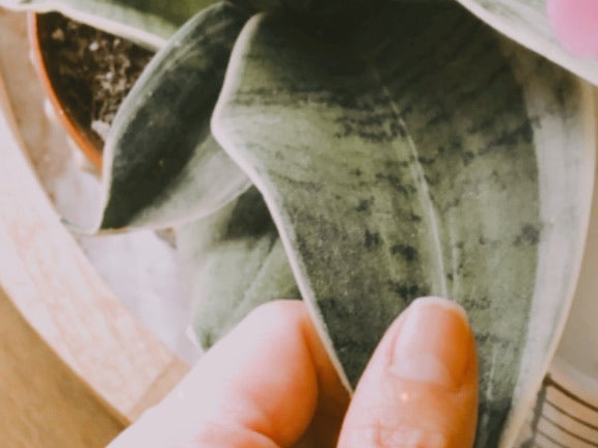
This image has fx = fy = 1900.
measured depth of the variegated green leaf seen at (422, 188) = 33 centimetres
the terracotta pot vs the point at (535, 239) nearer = the point at (535, 239)
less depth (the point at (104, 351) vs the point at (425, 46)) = the point at (425, 46)
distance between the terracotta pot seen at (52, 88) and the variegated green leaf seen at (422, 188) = 13 centimetres
